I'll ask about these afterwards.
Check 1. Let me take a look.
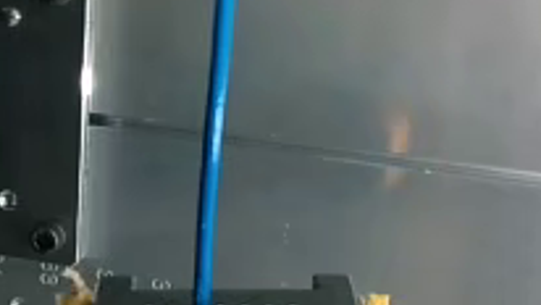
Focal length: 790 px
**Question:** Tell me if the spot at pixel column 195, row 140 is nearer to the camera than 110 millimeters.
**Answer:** Nope

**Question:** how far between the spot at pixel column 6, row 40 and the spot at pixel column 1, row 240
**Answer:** 66 millimeters

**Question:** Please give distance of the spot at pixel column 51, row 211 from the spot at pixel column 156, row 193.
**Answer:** 36 millimeters

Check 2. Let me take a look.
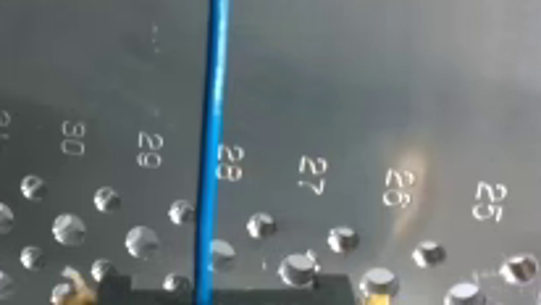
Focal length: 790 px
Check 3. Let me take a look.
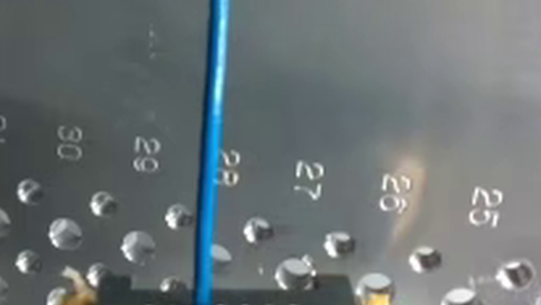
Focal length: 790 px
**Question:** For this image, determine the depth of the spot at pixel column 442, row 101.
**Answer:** 178 millimeters

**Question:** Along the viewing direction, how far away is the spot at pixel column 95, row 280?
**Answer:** 201 millimeters

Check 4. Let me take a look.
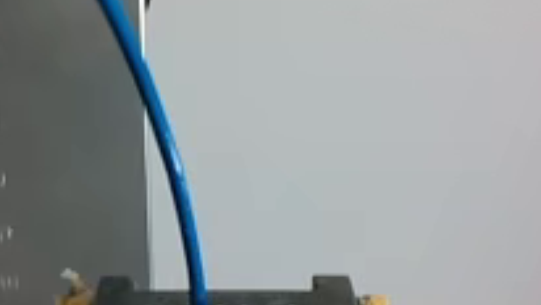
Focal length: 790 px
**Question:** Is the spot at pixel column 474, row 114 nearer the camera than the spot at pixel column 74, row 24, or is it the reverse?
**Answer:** The spot at pixel column 74, row 24

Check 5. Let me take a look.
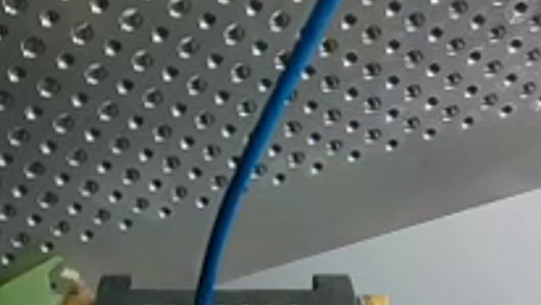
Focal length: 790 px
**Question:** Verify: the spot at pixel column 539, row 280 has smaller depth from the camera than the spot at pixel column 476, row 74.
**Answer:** Nope

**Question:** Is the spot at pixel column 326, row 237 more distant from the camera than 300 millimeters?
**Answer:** Yep

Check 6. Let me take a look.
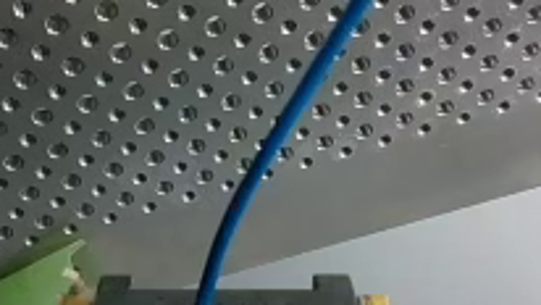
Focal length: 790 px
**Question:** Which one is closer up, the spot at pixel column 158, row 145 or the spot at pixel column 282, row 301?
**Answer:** The spot at pixel column 282, row 301

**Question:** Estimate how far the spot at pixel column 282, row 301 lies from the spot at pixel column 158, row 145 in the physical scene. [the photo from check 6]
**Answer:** 246 millimeters

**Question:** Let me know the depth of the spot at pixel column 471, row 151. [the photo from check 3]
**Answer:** 180 millimeters

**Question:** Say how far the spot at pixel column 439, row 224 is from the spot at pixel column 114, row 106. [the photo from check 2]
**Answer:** 82 millimeters

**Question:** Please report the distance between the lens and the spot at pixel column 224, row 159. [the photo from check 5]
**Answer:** 379 millimeters

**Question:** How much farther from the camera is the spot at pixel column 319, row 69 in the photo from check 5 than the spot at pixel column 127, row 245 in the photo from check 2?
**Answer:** 162 millimeters

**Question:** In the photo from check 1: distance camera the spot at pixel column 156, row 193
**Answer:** 253 millimeters

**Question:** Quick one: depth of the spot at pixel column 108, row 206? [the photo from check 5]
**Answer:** 377 millimeters

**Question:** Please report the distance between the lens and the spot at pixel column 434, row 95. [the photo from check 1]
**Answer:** 235 millimeters

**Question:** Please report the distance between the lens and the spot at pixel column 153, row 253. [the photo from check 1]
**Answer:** 258 millimeters

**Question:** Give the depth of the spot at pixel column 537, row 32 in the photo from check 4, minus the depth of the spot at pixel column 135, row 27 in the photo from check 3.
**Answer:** 874 millimeters

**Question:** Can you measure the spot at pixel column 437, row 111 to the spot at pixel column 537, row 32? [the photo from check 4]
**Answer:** 157 millimeters

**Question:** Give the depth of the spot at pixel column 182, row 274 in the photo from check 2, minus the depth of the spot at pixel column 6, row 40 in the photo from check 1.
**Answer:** -46 millimeters

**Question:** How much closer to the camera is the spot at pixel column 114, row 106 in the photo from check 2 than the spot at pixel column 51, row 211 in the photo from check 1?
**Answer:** 65 millimeters

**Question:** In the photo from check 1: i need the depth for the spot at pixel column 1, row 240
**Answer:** 258 millimeters

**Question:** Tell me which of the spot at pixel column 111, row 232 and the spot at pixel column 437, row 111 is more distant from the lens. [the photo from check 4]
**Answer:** The spot at pixel column 437, row 111

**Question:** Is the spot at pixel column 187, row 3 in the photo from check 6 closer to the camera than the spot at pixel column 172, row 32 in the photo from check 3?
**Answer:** Nope

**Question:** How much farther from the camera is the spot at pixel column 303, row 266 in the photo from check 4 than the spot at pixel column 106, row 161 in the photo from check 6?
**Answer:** 733 millimeters

